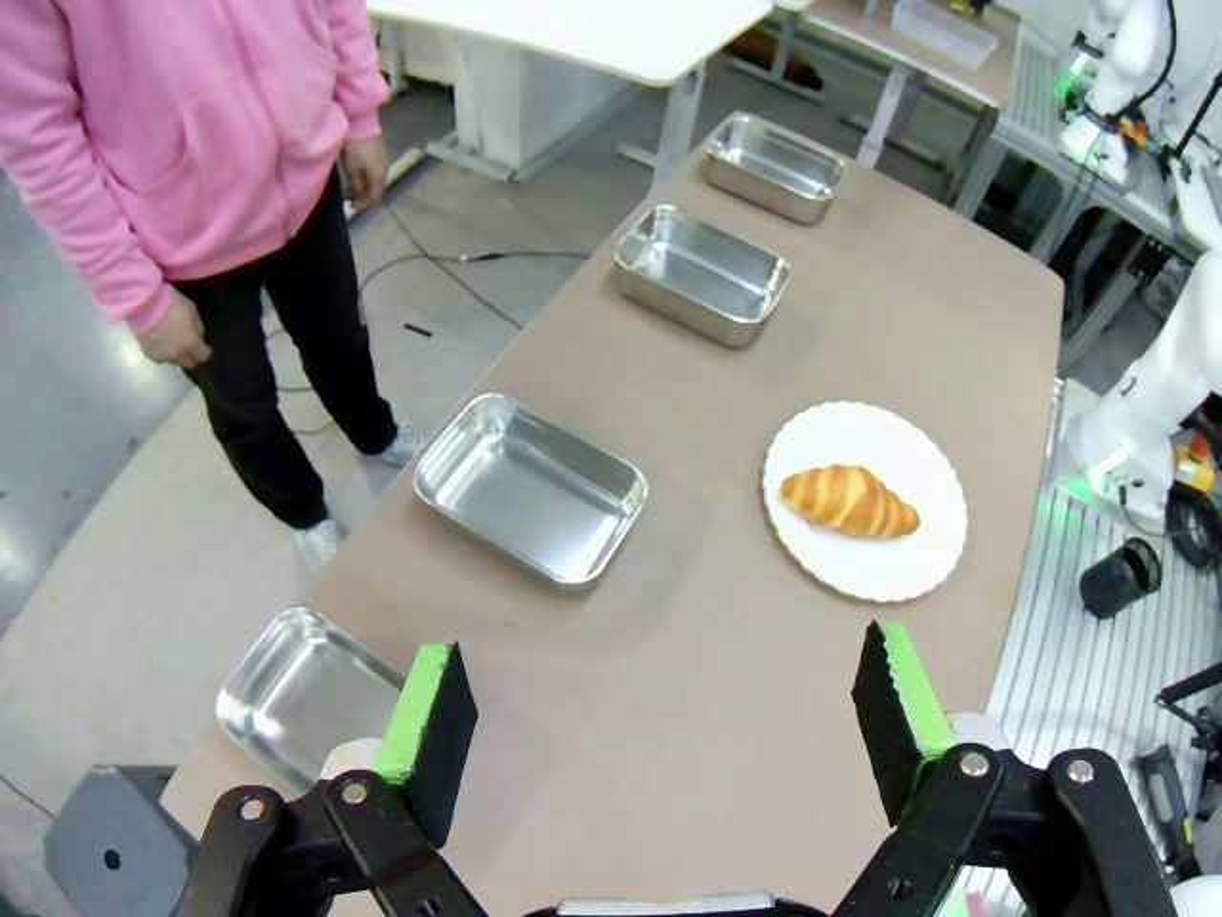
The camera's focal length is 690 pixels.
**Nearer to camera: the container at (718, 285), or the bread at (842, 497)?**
The bread

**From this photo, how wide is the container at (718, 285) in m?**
~0.19 m

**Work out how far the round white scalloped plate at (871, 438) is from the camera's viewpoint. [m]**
~0.70 m

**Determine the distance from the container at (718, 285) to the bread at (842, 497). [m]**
~0.32 m

